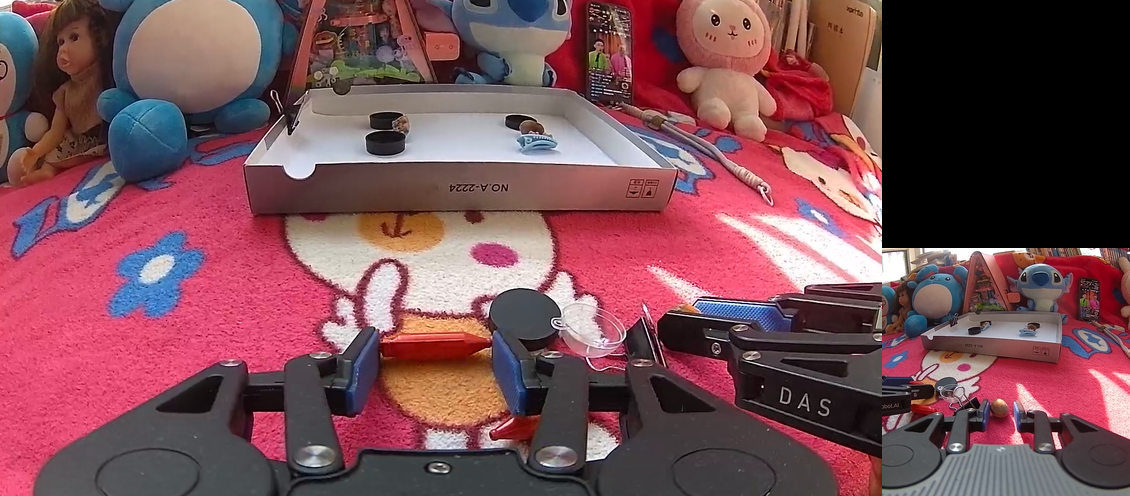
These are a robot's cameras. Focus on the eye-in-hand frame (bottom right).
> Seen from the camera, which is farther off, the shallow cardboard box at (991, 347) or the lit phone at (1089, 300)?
The lit phone.
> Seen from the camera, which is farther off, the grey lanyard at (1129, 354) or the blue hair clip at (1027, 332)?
The blue hair clip.
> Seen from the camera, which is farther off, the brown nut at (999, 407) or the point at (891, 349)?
The point at (891, 349).
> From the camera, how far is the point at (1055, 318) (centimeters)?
40.2 cm.
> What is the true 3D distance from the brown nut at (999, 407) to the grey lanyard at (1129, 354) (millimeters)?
283 mm.
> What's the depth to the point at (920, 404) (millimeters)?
179 mm.
